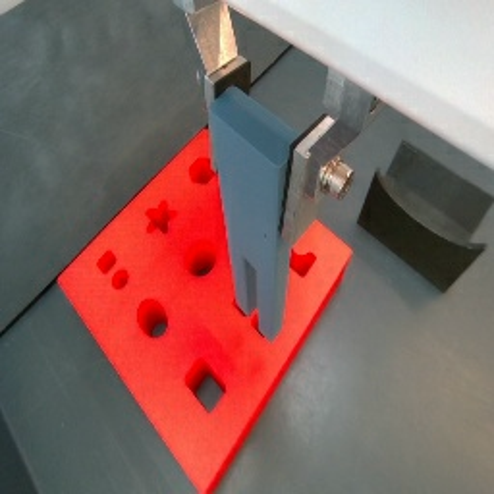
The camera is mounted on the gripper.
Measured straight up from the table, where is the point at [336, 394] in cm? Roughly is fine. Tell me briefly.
Its height is 0 cm.
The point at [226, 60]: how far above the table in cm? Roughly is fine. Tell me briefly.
Its height is 25 cm.
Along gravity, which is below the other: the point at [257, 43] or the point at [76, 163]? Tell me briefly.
The point at [257, 43] is lower.
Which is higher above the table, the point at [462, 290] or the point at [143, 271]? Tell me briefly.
The point at [143, 271] is higher.
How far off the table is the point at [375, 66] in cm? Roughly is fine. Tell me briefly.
Its height is 29 cm.
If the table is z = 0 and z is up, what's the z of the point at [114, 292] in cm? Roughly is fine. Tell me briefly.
Its height is 5 cm.
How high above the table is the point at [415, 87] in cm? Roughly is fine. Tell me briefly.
It's 29 cm up.
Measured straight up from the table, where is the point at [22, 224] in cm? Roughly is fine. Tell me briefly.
Its height is 5 cm.
